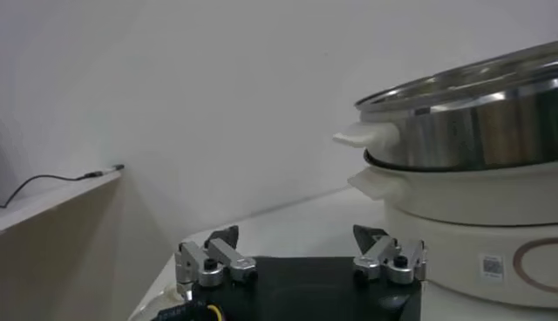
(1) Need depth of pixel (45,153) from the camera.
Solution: Approx. 683 mm.
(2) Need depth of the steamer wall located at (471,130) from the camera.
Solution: Approx. 233 mm.
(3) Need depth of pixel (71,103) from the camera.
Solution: Approx. 659 mm.
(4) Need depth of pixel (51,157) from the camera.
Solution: Approx. 686 mm.
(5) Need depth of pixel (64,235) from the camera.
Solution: Approx. 731 mm.
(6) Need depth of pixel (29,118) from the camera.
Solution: Approx. 665 mm.
